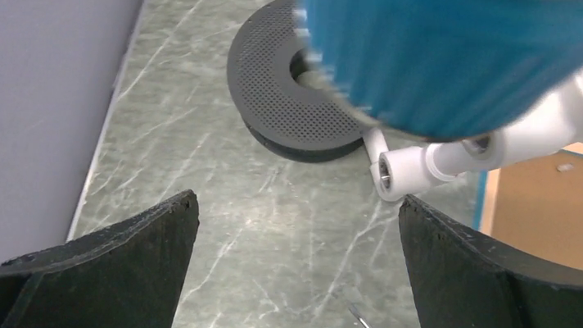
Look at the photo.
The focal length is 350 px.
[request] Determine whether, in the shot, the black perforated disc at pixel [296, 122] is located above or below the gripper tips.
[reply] Above
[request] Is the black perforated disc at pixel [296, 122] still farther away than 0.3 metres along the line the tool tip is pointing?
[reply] No
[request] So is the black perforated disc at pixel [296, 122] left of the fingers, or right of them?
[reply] Left
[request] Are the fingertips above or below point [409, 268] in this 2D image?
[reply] Above
